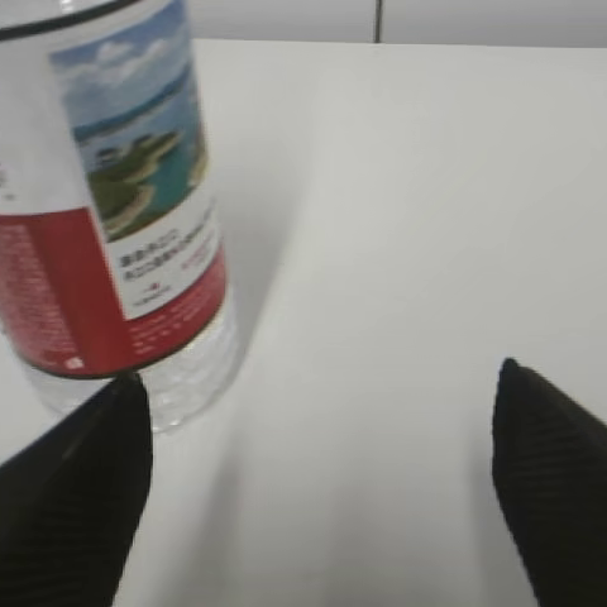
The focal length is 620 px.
Say the move that gets the fingers lined up with the label. left by 48 millimeters, up by 35 millimeters
